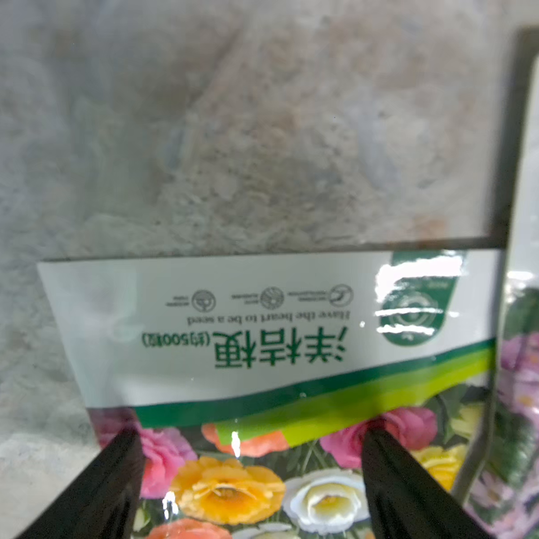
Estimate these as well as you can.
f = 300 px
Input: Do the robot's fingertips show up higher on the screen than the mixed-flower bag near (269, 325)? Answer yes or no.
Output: no
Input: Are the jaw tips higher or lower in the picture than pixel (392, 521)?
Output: higher
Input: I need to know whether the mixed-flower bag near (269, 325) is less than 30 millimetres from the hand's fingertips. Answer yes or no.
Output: no
